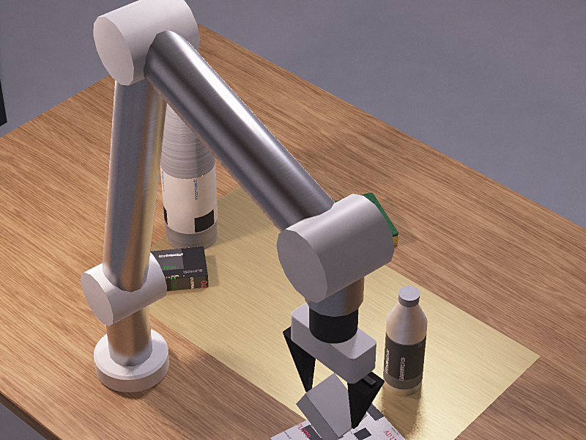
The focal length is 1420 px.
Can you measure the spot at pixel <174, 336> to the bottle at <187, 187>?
0.24 metres
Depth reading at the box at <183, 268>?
2.26 metres
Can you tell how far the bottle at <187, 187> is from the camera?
2.24 metres
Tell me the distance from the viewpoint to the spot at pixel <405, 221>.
2.39 metres
